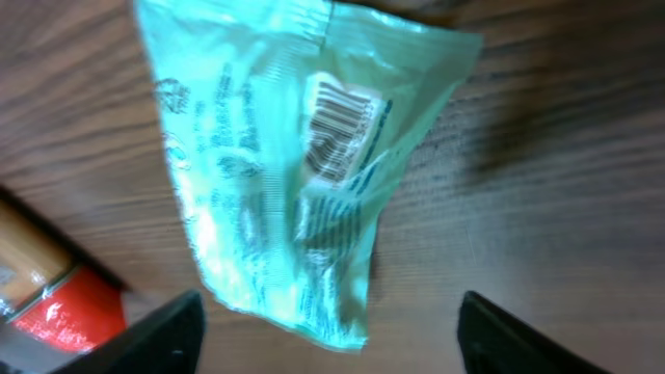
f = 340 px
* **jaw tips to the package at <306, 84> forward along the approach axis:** 1.4 centimeters
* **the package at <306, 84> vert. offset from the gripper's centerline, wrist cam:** Up 5.9 centimeters
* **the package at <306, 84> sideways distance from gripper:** Left 0.6 centimeters
